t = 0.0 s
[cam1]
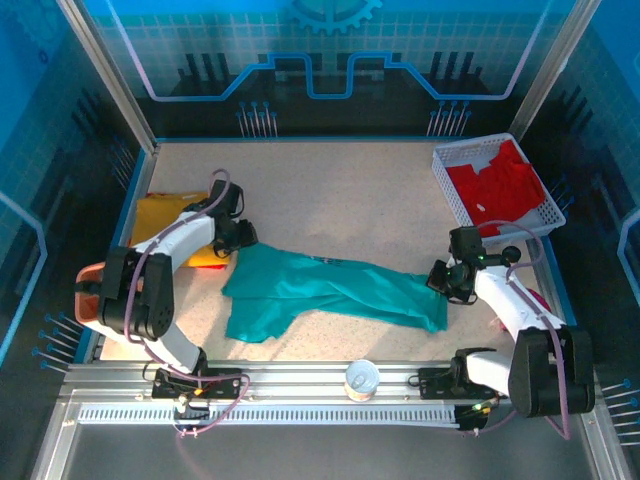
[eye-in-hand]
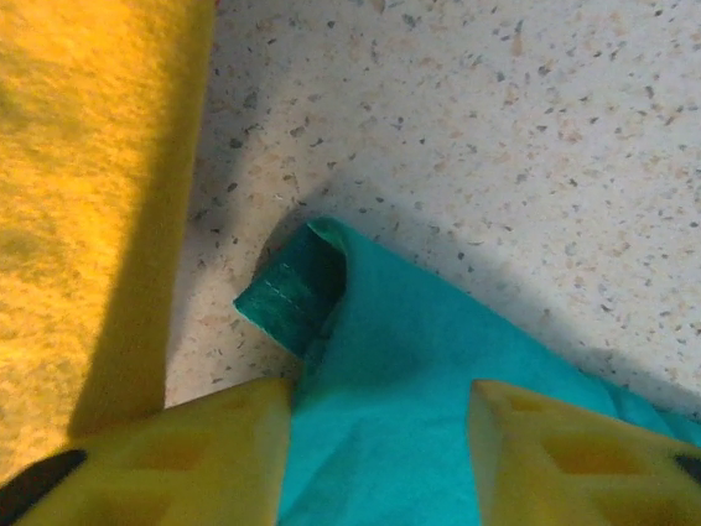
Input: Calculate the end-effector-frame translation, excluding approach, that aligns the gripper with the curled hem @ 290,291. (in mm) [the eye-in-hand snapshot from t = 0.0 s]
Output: left by 23, up by 0
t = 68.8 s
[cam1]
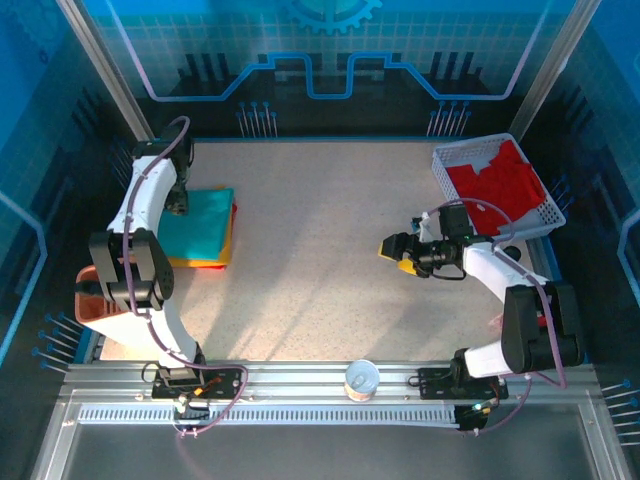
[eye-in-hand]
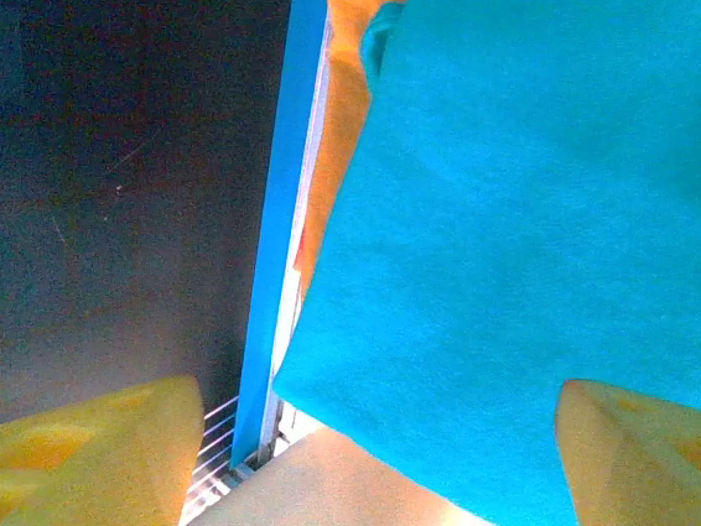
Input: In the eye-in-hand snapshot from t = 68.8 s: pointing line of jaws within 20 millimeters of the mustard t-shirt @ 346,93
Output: nope
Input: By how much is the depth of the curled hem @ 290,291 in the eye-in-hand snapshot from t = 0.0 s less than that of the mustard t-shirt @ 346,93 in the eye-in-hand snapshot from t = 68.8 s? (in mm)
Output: 63
